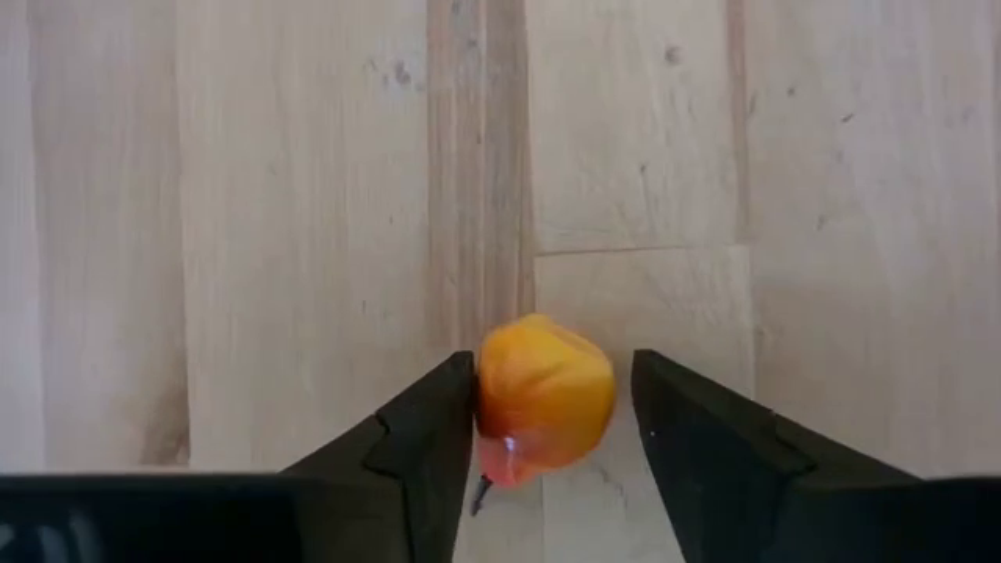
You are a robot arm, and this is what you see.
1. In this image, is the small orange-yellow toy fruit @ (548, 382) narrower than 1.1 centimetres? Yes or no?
No
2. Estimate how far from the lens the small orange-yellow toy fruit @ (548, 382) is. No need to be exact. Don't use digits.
Nine centimetres
